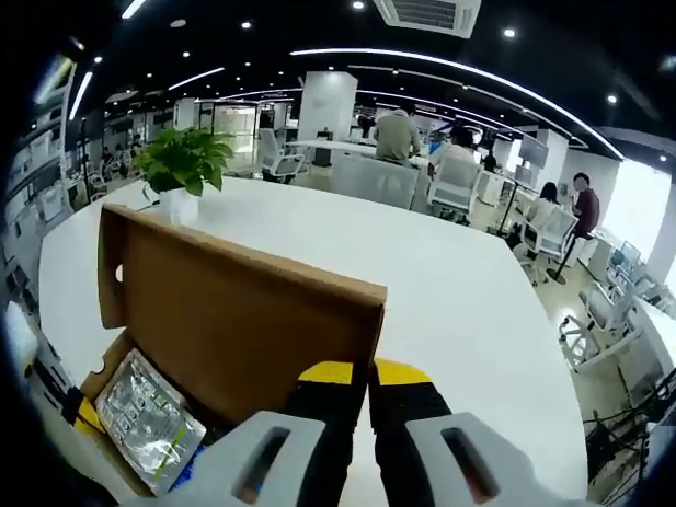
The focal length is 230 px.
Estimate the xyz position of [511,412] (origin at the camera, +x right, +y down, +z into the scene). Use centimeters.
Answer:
(26.9, 25.6, 22.1)

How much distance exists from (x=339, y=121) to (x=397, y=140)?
3.062m

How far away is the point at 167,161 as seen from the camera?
0.494 metres

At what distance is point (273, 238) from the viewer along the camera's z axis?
619 millimetres

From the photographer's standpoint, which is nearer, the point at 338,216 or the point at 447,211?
the point at 338,216

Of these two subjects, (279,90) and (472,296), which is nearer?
(472,296)

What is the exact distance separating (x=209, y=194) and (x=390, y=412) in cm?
109.5

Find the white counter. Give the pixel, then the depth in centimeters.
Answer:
(469, 306), 44.5 centimeters

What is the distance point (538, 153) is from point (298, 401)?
3679mm

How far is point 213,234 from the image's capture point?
604 mm

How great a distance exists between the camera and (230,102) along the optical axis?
15.634ft

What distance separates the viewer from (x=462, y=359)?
325 millimetres

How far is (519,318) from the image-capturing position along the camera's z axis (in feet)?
1.347

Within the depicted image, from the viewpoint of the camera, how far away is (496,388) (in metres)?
0.266

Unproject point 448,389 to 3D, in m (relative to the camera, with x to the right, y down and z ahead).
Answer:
(0.165, 0.208, 0.278)

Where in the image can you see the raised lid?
(249, 317)

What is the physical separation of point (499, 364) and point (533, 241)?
98.40 inches

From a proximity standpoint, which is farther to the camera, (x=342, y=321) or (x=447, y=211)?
(x=447, y=211)

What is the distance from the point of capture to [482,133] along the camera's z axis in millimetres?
2347
